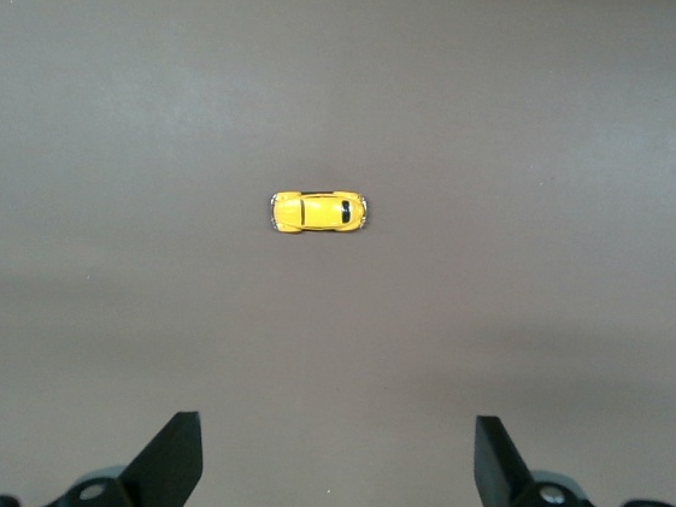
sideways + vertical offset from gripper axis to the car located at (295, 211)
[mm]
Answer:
Left: 74mm, up: 67mm.
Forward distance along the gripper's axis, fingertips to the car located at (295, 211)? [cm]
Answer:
38.3cm.
